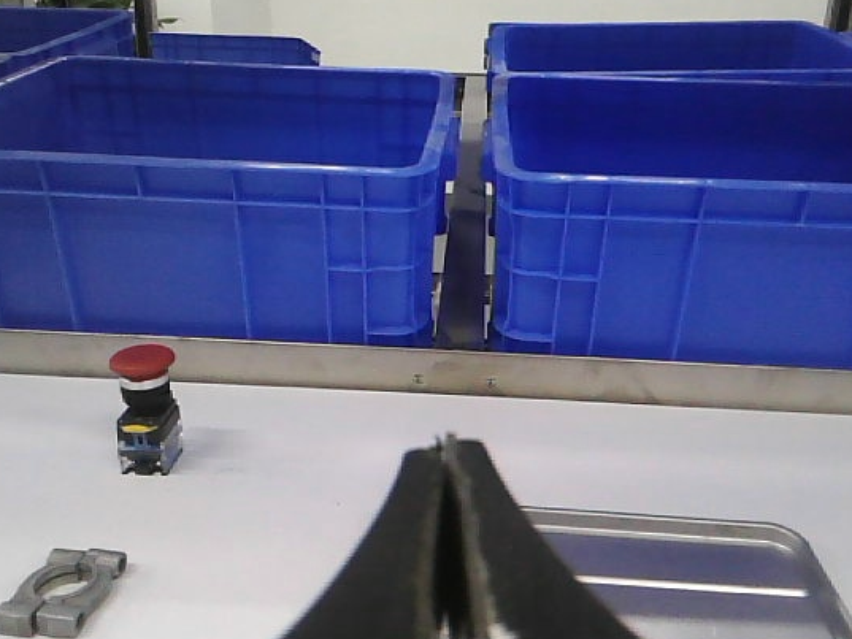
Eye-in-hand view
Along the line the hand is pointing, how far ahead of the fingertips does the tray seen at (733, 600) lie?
22.3 cm
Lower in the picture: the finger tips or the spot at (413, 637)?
the spot at (413, 637)
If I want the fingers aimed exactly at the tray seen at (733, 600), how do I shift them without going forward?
right by 14.9 cm and down by 21.7 cm
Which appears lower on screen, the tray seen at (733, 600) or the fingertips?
the tray seen at (733, 600)
